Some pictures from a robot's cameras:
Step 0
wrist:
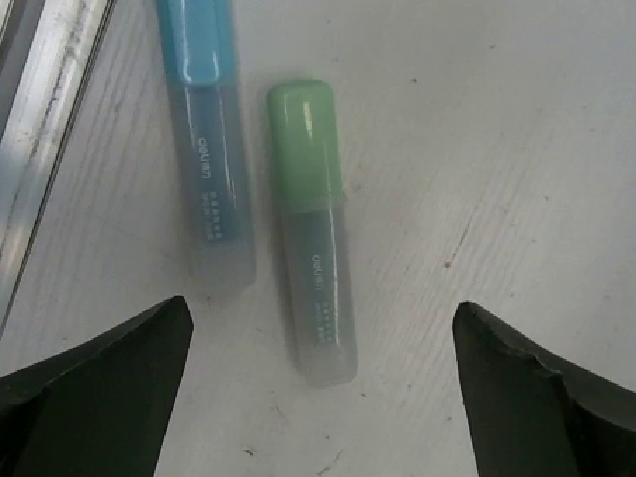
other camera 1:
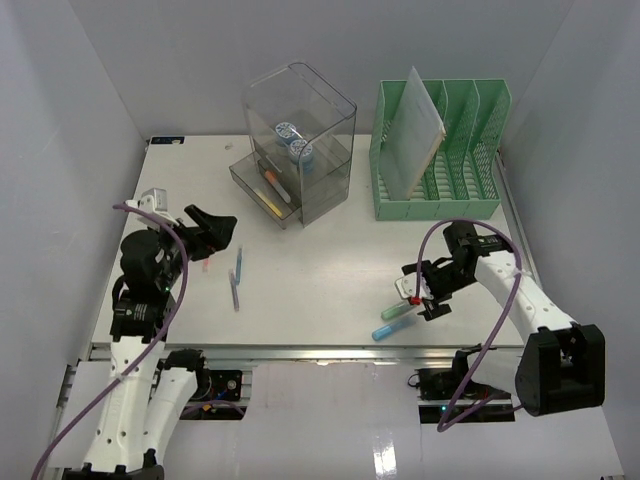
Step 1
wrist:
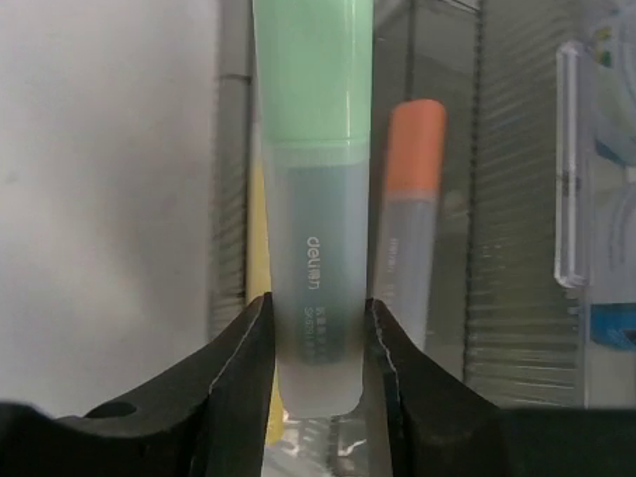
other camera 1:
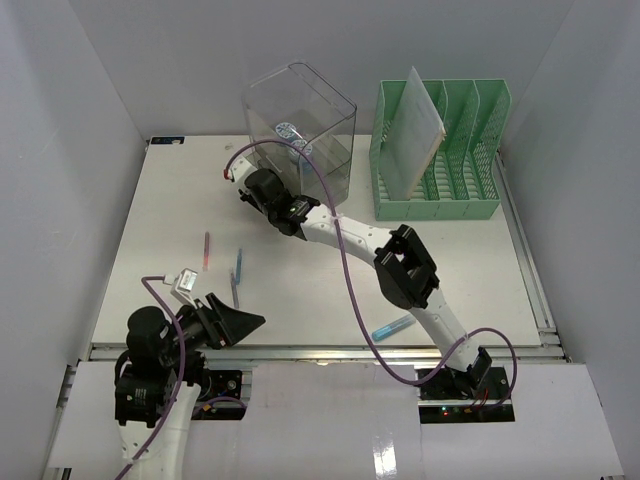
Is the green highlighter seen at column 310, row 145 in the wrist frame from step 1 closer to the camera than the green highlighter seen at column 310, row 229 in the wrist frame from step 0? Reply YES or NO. YES
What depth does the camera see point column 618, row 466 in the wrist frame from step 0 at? 0.059 metres
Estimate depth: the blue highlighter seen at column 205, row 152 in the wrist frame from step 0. 0.194 metres
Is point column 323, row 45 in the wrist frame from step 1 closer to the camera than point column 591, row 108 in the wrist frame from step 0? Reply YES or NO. YES
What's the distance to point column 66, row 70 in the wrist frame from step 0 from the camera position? 0.195 metres
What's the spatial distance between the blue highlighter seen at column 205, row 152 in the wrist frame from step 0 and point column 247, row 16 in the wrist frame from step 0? 0.052 metres
